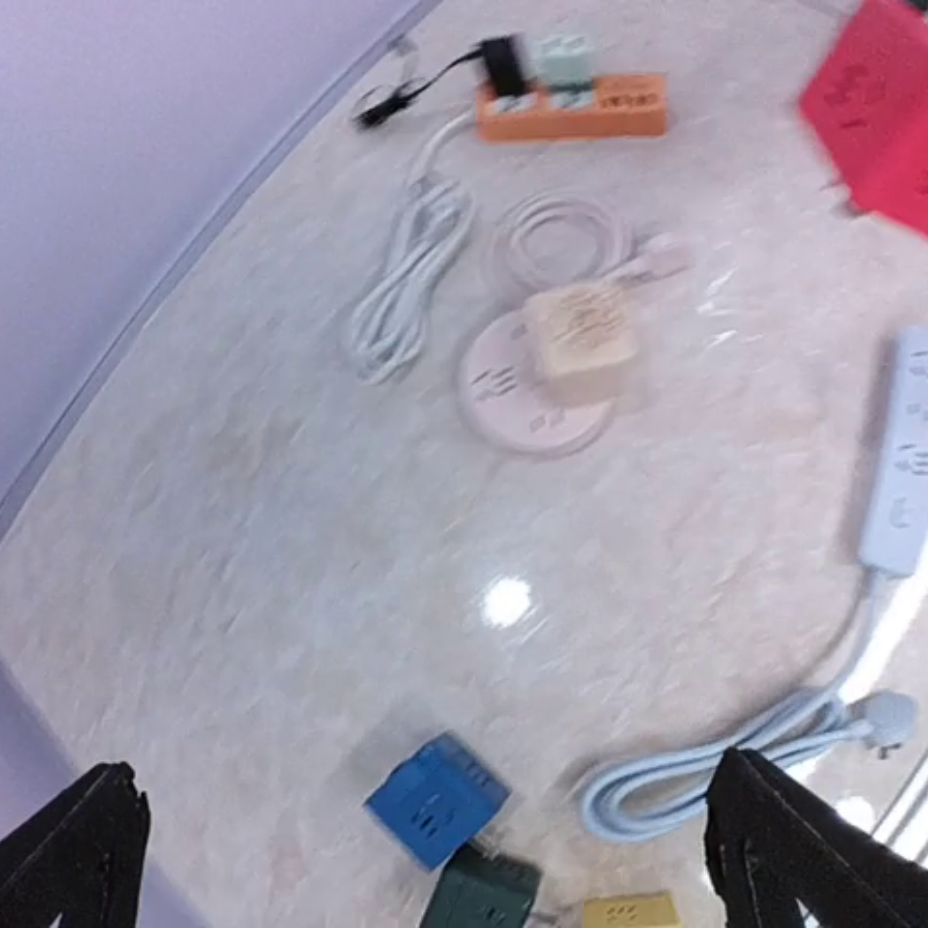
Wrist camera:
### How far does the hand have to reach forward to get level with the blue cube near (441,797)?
17.5 centimetres

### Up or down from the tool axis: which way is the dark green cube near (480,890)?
down

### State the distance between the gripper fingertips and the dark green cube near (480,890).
31.3 centimetres

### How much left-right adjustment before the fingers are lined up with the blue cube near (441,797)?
1.4 centimetres to the right

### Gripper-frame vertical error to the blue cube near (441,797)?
23.8 centimetres down

